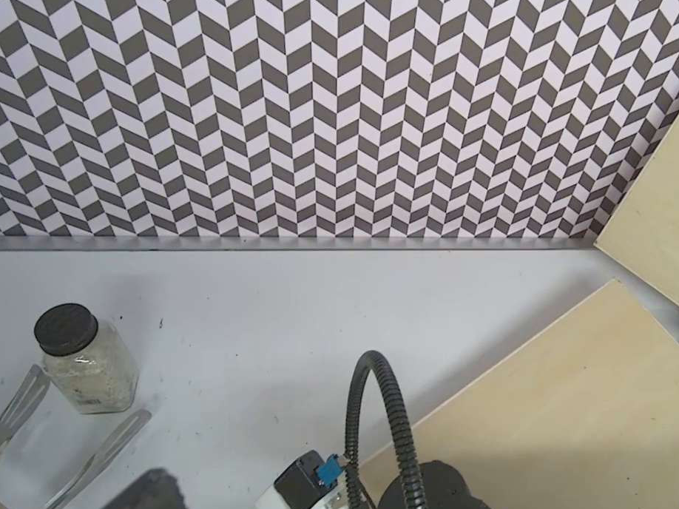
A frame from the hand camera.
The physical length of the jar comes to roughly 11.9 centimetres.
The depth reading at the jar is 45.1 centimetres.
